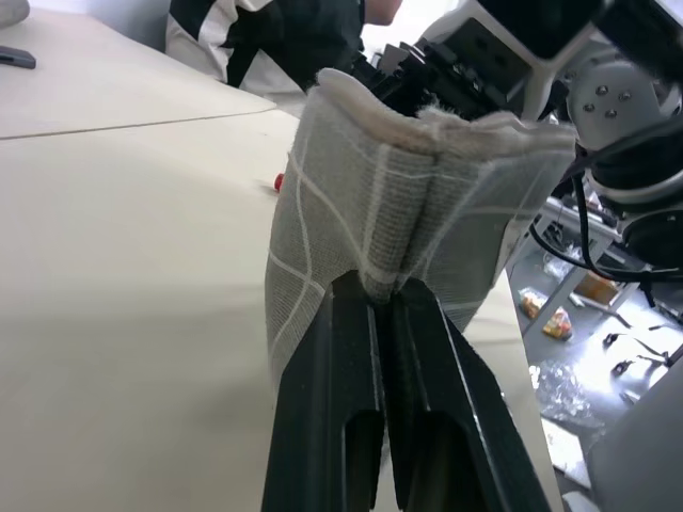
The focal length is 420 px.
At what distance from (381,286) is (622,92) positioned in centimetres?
22.3

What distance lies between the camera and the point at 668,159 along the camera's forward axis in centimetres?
23.5

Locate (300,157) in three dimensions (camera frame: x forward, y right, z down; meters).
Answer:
(0.118, -0.010, -0.028)

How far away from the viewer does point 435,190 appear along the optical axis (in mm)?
69

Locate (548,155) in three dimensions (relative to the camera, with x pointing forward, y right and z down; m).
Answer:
(0.088, 0.044, -0.021)

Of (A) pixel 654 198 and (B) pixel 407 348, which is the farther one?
(A) pixel 654 198

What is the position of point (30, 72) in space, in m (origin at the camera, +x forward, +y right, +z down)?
(0.350, -0.256, -0.154)

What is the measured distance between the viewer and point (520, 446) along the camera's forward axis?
2.24 inches

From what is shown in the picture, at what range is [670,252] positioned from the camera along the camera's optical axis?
10.54 inches

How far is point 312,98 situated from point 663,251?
27.5 cm

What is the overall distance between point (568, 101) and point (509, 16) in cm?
9.9

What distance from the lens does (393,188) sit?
0.226 feet

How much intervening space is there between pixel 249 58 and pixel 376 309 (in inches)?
29.84

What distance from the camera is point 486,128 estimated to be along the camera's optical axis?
0.230 ft

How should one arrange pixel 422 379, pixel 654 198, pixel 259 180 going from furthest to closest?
pixel 259 180 → pixel 654 198 → pixel 422 379

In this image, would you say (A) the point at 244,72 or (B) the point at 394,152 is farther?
(A) the point at 244,72

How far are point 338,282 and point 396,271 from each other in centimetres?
1.2

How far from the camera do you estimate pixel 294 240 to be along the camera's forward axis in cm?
12.4

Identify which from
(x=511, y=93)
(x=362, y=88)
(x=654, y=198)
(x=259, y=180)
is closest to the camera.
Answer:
(x=362, y=88)

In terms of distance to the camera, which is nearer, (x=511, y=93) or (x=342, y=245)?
(x=342, y=245)

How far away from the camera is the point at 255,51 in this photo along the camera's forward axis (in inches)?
28.71

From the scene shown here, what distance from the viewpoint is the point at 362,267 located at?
8.0 centimetres

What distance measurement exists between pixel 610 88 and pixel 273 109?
0.506 metres
